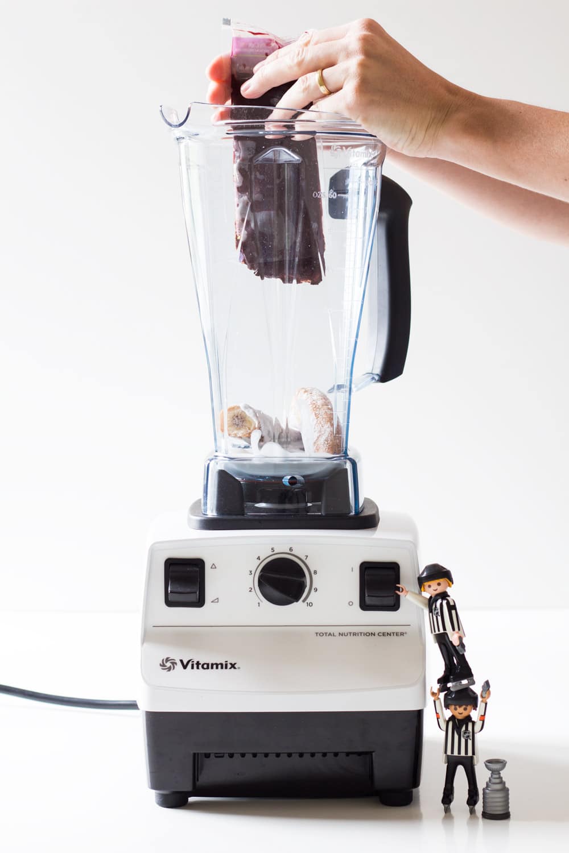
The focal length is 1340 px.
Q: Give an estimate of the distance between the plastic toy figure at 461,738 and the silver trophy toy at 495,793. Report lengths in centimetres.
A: 4.2 cm.
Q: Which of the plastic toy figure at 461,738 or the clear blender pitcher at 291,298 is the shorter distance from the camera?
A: The plastic toy figure.
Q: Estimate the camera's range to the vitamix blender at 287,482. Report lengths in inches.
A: 35.3 in.
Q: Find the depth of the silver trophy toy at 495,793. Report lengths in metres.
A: 0.836 m.
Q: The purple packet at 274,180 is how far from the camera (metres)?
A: 0.916 m.
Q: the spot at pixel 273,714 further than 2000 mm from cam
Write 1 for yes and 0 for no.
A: 0
